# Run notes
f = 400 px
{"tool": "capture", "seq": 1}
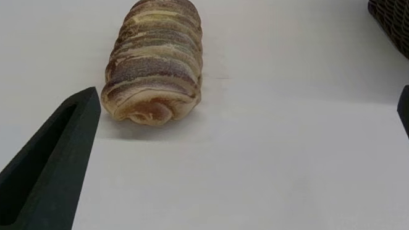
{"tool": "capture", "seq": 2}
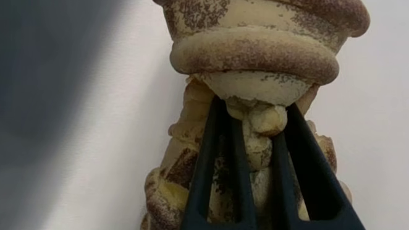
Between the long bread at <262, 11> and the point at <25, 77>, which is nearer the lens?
The long bread at <262, 11>
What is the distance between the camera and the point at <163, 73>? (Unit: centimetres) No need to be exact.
Approximately 17 cm
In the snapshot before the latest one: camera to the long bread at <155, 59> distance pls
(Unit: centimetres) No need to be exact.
Approximately 28 cm
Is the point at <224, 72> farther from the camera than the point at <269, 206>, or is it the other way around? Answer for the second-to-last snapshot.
The point at <224, 72>
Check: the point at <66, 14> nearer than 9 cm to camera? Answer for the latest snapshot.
Nope
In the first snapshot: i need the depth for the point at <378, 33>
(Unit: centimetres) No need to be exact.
Approximately 41 cm
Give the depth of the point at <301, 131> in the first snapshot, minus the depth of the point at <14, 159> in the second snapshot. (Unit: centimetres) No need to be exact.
13 cm
